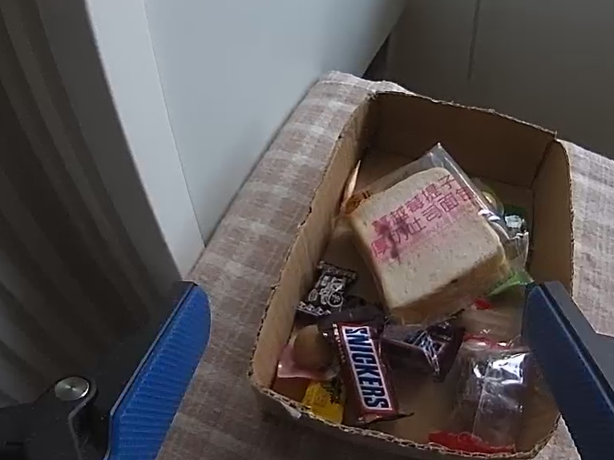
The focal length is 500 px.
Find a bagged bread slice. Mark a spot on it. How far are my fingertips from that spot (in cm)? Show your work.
Where the fingertips would meet: at (367, 286), depth ≈ 13.1 cm
Bagged bread slice: at (433, 254), depth ≈ 29.4 cm
Ahead = object depth − fingertip depth = 29.4 − 13.1 = 16.3 cm
Right of the fingertips ≈ 4.0 cm
Down from the fingertips ≈ 2.4 cm
Total distance = √(ahead² + right² + down²) = √(16.3² + 4.0² + 2.4²) = 17.0 cm
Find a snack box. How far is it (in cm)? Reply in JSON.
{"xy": [522, 160], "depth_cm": 40.5}
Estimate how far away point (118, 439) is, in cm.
6.4
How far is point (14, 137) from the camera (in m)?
0.295
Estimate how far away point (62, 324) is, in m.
0.401
